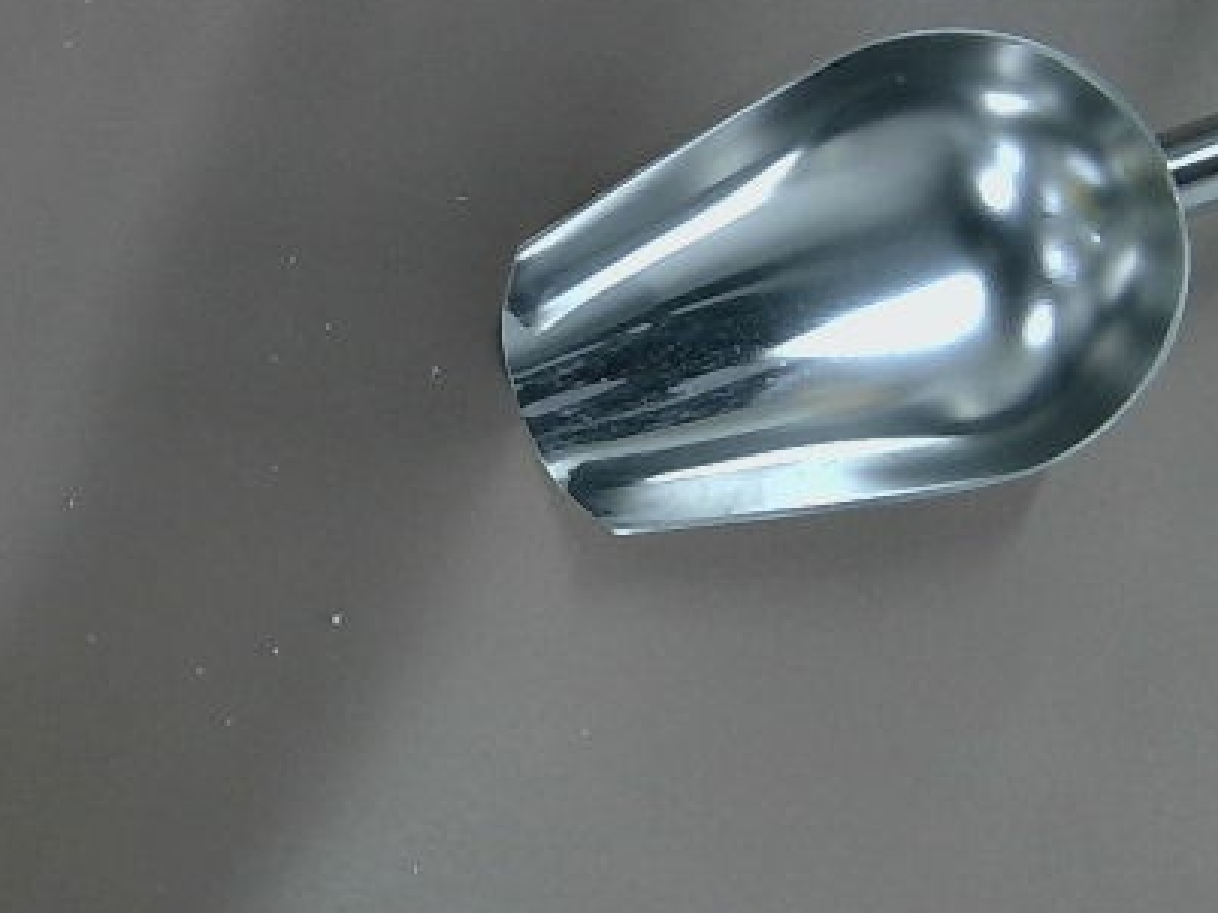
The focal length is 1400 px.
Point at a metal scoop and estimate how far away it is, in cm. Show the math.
Position in the image: (899, 282)
Edge pixels: (972, 35), (1034, 466)
Size in the image = √((1034 - 972)² + (466 - 35)²) = 435 px
Actual size ≈ 9.2 cm
Distance from the camera = focal length · actual size / size in the image = 1400 · 9.2 / 435 = 29.6 cm
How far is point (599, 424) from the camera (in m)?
0.321
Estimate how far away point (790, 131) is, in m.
0.306
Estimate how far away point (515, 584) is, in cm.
33.3
